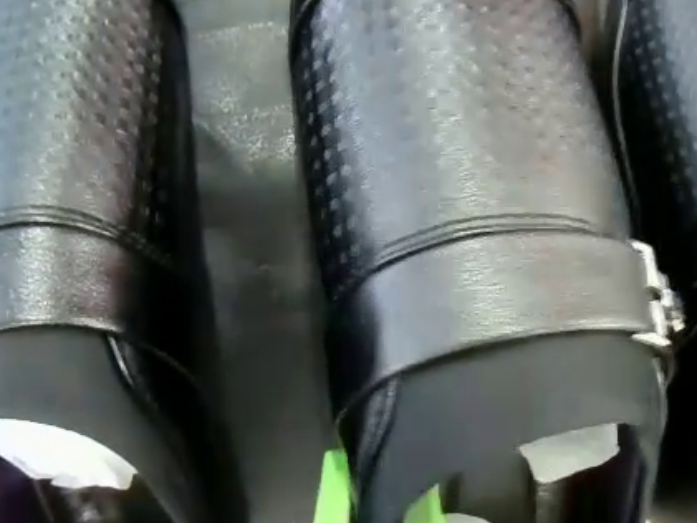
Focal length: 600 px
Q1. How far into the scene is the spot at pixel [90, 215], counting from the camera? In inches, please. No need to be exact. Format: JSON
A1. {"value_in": 5}

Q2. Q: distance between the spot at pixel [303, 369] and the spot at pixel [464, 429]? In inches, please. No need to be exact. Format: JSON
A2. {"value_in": 4}

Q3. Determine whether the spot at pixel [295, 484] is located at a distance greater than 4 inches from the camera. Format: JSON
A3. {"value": true}

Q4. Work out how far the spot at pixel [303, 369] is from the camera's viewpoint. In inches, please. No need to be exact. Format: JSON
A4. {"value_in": 8}

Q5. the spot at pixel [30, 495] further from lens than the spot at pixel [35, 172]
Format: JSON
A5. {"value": true}

